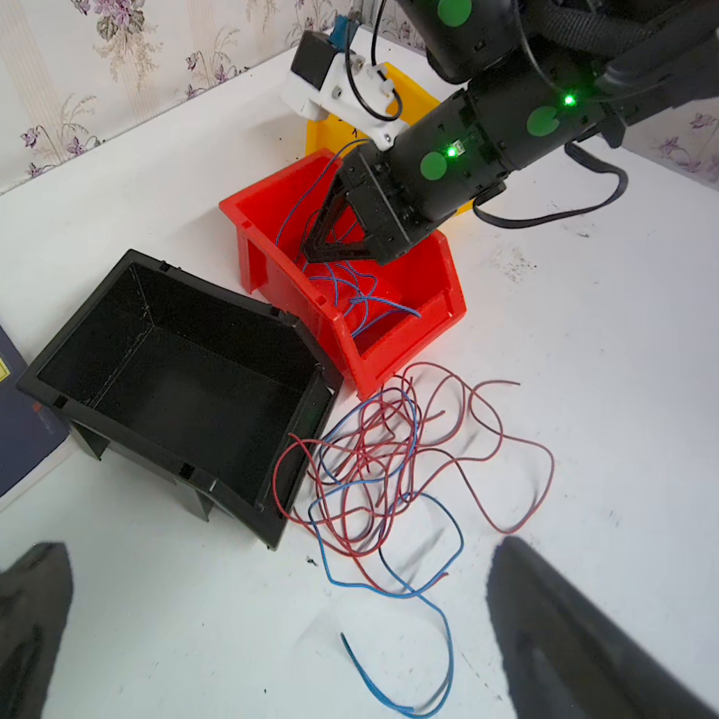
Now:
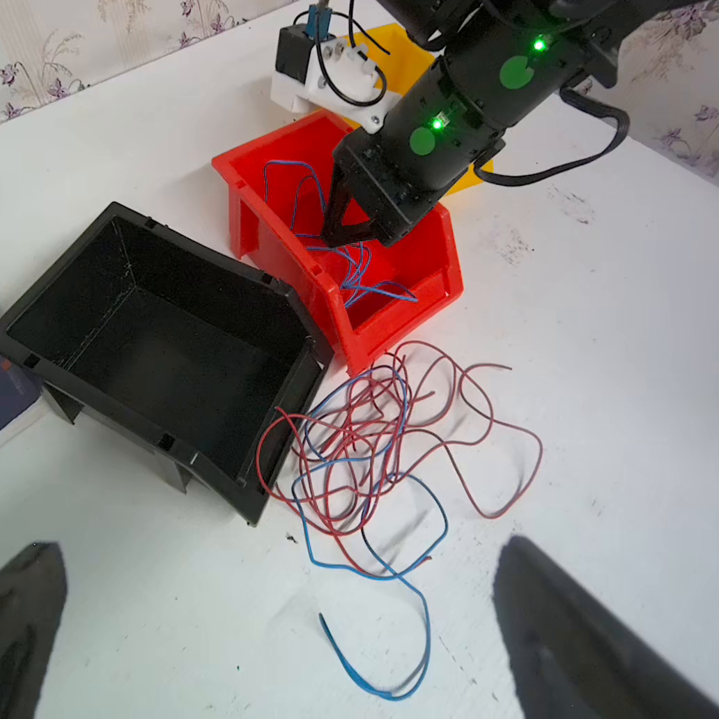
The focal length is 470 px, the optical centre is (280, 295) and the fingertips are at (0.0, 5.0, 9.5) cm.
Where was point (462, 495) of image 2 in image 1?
[477, 511]
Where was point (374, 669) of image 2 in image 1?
[398, 687]
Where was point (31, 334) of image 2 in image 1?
[58, 377]
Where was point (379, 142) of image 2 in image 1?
[387, 161]
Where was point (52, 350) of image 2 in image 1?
[79, 391]
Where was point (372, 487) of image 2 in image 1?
[387, 507]
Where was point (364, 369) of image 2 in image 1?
[373, 392]
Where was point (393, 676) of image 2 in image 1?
[418, 694]
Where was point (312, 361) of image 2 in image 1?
[322, 388]
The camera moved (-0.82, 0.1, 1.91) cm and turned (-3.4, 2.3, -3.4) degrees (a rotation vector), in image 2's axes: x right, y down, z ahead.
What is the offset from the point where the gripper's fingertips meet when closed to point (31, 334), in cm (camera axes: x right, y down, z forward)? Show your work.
In image 1: (58, 377)
Lens distortion: small
Without the rotation = (58, 377) rotated by (3.4, -2.3, 3.4) degrees = (33, 336)
Shift in x = 33 − 31 = 2 px, too small to triangulate
Estimated depth ≈ 29.0 cm
Right of the camera = (x − centre x) × depth / focal length = (31 − 280) × 29.0 / 470 = -15.4 cm
Down from the camera = (y − centre y) × depth / focal length = (334 − 295) × 29.0 / 470 = 2.4 cm
Offset = (right, down, depth) − fingertips = (-15.4, 2.4, 29.0) − (0.0, 5.0, 9.5) = (-15.4, -2.6, 19.5) cm
Between the fingers? no
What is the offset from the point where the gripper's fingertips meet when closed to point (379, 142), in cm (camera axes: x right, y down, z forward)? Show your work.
In image 1: (387, 161)
Lens distortion: small
Without the rotation = (387, 161) rotated by (3.4, -2.3, 3.4) degrees = (378, 138)
Shift in y = 138 − 142 = -4 px, too small to triangulate
Estimated depth ≈ 28.9 cm
Right of the camera ≈ 6.1 cm
Down from the camera ≈ -8.8 cm
Offset = (right, down, depth) − fingertips = (6.1, -8.8, 28.9) − (0.0, 5.0, 9.5) = (6.1, -13.8, 19.4) cm
Between the fingers? no
